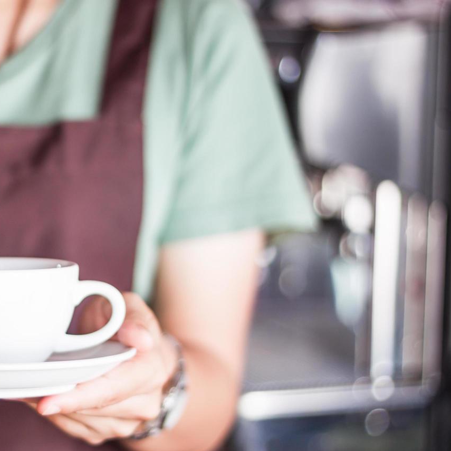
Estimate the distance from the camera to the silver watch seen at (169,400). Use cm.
73.6 centimetres.
